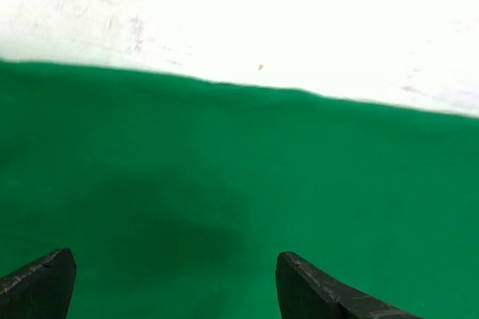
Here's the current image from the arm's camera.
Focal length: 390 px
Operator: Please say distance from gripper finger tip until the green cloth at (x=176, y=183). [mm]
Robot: about 41 mm
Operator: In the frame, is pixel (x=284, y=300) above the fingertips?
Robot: no
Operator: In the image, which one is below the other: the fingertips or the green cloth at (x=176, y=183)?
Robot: the fingertips
